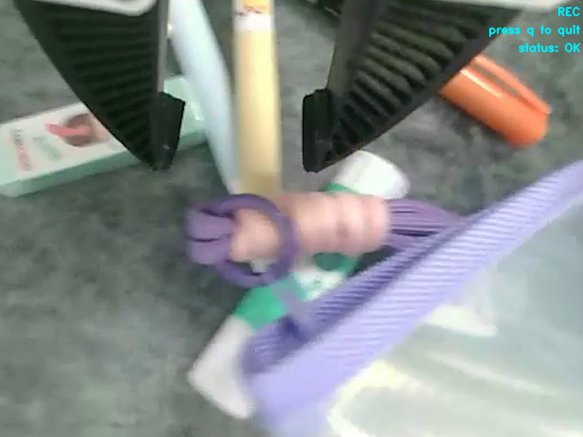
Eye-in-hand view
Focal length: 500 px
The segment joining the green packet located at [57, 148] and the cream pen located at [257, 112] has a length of 0.054 m.
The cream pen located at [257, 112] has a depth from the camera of 0.139 m.
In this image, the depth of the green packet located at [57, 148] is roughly 0.130 m.
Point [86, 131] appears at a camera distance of 0.132 m.
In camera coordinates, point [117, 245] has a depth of 0.143 m.
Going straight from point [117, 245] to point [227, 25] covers 0.074 m.
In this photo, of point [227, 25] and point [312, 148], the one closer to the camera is point [312, 148].
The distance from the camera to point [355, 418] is 0.149 m.
